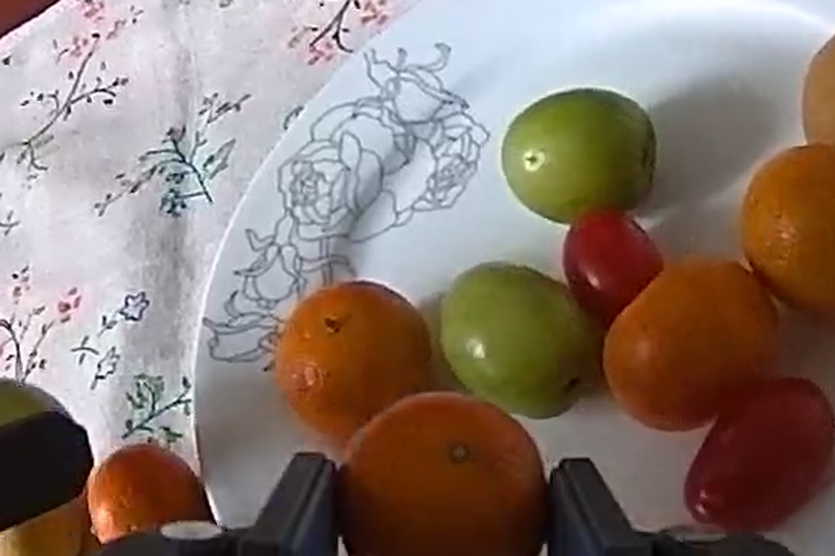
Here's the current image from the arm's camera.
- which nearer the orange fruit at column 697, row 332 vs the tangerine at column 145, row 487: orange fruit
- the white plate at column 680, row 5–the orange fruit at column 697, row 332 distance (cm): 11
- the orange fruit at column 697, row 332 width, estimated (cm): 3
